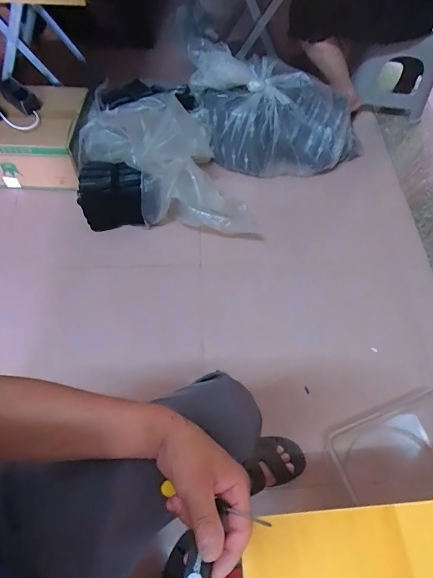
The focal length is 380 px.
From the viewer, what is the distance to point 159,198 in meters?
1.12

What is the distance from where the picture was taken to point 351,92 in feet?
4.43

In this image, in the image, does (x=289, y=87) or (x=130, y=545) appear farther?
(x=289, y=87)

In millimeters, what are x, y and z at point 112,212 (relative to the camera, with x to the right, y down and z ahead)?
(-319, -235, 1157)

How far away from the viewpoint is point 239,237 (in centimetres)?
116.2

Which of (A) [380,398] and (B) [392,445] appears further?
(A) [380,398]

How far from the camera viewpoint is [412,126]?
146.0 centimetres

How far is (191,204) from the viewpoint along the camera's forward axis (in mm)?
1130

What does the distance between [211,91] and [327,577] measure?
1216mm

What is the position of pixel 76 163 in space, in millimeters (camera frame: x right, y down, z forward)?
(-425, -380, 1143)

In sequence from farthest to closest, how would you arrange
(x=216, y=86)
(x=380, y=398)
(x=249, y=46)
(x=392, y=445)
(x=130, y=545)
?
(x=249, y=46) → (x=216, y=86) → (x=380, y=398) → (x=392, y=445) → (x=130, y=545)

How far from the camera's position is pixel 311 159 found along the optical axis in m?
1.26

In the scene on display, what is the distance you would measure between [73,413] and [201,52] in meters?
1.12

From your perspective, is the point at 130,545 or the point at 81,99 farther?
the point at 81,99

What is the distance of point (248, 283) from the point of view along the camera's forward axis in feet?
3.73

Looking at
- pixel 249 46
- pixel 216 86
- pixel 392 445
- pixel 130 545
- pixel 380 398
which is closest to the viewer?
pixel 130 545

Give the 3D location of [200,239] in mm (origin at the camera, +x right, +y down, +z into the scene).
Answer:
(-51, -156, 1184)

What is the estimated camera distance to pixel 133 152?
107.7 centimetres

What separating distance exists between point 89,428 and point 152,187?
83.8cm

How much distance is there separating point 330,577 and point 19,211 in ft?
4.29

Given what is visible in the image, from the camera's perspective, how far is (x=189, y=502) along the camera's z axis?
342mm

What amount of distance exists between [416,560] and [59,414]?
0.40 m

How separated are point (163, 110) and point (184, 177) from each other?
0.664 ft
